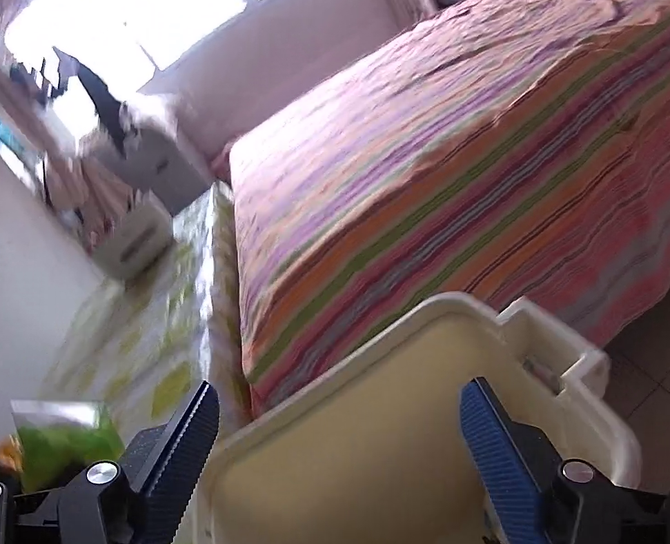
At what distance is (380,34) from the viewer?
2.598 meters

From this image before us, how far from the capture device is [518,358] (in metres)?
0.204

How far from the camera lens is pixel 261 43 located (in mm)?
2476

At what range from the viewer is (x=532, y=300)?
44.1 centimetres

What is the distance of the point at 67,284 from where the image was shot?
1419mm

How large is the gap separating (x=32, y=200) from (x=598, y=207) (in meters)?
1.942

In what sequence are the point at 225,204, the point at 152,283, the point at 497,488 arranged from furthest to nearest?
the point at 225,204 > the point at 152,283 > the point at 497,488

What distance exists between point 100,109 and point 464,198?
2015mm

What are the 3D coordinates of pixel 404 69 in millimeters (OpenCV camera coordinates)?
(155, -455, 869)

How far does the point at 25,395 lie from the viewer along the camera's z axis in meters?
0.899

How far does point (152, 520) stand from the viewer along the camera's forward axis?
7.1 centimetres

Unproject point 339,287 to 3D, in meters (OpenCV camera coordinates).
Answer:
(0.004, 0.014, 0.397)

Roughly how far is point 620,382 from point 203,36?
2.814 meters

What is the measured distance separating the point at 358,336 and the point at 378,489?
158 mm

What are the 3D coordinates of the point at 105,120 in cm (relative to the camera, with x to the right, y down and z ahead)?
(-113.4, -75.9, 179.3)

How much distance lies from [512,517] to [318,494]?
22.9cm

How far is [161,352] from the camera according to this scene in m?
0.467

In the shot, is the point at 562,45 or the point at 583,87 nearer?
the point at 583,87

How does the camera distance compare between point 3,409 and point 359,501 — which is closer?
point 359,501

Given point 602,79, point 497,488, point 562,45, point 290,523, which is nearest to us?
point 497,488

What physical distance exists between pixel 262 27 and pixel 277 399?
271.6cm

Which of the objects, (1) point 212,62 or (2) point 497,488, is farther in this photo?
(1) point 212,62

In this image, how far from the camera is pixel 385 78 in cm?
89.8
